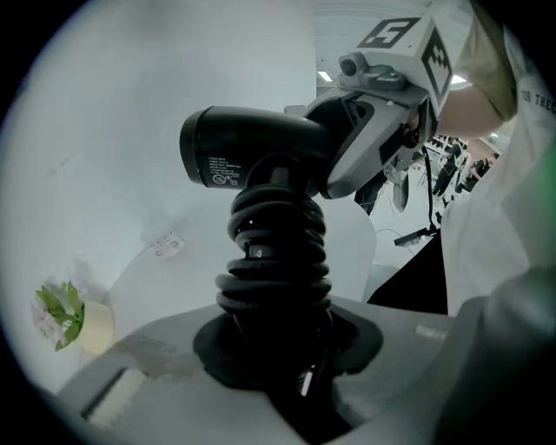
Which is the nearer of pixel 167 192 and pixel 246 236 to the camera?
pixel 246 236

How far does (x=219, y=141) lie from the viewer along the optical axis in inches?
3.35

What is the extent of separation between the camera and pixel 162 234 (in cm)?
32.0

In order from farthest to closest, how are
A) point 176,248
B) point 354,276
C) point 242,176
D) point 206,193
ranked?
point 206,193 → point 176,248 → point 354,276 → point 242,176

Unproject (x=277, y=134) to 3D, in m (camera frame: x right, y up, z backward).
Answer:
(-0.002, 0.071, -0.091)

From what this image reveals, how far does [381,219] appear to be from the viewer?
1534mm

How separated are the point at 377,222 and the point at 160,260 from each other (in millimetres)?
2074

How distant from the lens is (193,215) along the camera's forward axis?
37.6cm

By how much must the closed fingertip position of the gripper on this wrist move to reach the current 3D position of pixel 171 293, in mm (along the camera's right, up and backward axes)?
(-228, -86, -92)

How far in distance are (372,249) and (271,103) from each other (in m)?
0.81

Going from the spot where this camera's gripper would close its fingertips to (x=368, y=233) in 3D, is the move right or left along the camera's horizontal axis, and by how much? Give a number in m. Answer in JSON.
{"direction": "right", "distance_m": 0.195}

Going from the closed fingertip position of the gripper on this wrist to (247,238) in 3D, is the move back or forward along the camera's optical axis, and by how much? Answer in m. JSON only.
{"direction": "back", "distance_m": 0.032}

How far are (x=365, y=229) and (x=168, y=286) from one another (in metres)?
0.46

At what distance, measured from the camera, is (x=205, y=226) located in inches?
13.32

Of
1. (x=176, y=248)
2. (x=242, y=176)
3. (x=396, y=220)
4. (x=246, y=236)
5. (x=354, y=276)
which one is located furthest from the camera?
(x=396, y=220)

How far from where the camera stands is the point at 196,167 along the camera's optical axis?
0.10 meters

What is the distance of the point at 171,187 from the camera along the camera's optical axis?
1.066 ft

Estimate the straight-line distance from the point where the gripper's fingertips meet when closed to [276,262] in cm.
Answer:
5.6

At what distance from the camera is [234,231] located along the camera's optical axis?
0.289ft

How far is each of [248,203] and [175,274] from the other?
0.934 ft

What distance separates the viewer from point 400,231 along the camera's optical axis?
1414 millimetres

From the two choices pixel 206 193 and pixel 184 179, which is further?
pixel 206 193

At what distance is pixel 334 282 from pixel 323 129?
8.98 inches

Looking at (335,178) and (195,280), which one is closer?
(335,178)

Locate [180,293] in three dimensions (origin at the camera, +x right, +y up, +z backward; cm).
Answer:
(-19.9, -13.7, -20.5)

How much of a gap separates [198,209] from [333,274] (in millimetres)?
438

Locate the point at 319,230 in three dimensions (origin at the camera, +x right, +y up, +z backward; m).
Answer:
(0.026, -0.004, -0.085)
